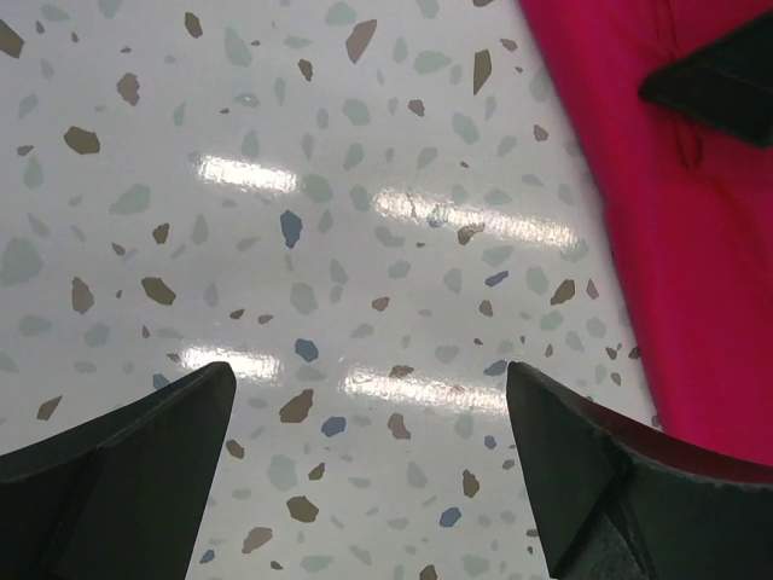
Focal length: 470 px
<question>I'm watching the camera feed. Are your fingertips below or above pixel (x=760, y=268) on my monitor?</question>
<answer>Below</answer>
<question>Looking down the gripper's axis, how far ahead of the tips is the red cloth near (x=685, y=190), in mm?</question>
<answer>About 163mm</answer>
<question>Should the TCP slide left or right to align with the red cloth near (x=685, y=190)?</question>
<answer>Right</answer>
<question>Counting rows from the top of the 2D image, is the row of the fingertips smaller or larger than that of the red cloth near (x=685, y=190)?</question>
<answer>Larger</answer>
